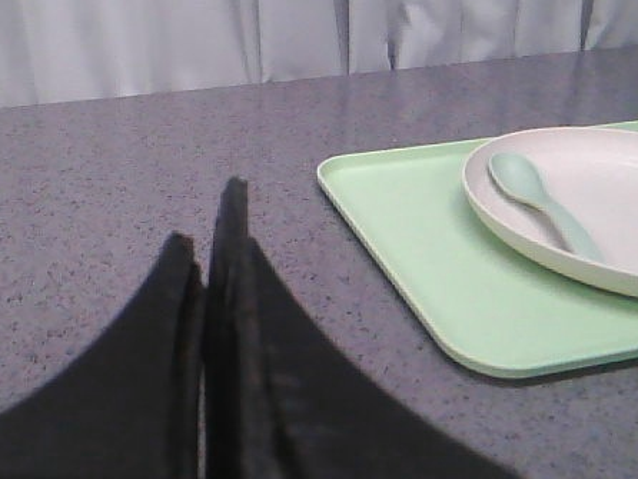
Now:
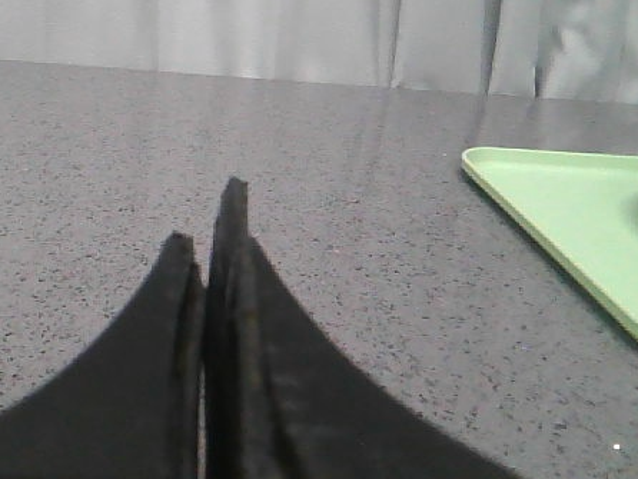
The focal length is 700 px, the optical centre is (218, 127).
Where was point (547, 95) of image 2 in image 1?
[401, 66]
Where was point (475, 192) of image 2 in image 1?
[329, 205]
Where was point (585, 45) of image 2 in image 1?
[428, 17]
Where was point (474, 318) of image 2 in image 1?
hidden
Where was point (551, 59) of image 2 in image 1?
[400, 33]
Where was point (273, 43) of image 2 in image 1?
[145, 58]
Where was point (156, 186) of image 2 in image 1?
[41, 260]
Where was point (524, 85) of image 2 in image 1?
[380, 61]
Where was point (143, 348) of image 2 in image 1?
on the gripper
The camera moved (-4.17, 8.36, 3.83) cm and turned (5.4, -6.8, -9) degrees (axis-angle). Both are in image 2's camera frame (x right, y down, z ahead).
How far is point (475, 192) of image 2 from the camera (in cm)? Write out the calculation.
Same point in image 1: (329, 205)
Lens distortion: small
With the camera's turn undone = (329, 205) rotated by (-5.4, 6.8, 9) degrees = (399, 299)
Disparity in y = 299 - 192 = 107 px
Pixels from centre = 299 - 127 = 172 px
Depth = (focal length * move down - pixels from centre * move ahead) / disparity = (700 * 8.36 - 172 * 3.83) / 107 = (5852 - 658.76) / 107 = 5193.24 / 107 = 48.5 cm
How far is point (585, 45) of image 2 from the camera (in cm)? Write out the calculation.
Same point in image 1: (428, 17)
Lens distortion: small
With the camera's turn undone = (428, 17) rotated by (-5.4, 6.8, 9) degrees = (530, 122)
Disparity in y = 122 - 45 = 77 px
Pixels from centre = 122 - 127 = -5 px
Depth = (focal length * move down - pixels from centre * move ahead) / disparity = (700 * 8.36 - (-5) * 3.83) / 77 = (5852 - (-19.15)) / 77 = 5871.15 / 77 = 76.2 cm
